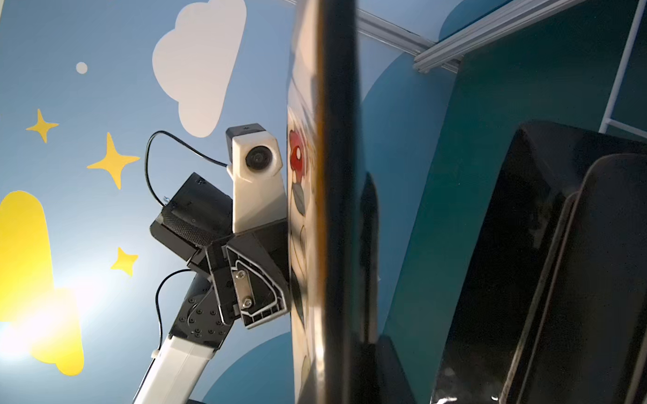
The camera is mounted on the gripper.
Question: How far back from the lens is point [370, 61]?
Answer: 29.2 in

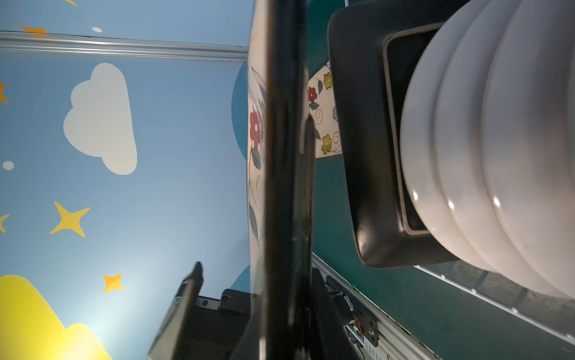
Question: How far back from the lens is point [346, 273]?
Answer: 22.2 in

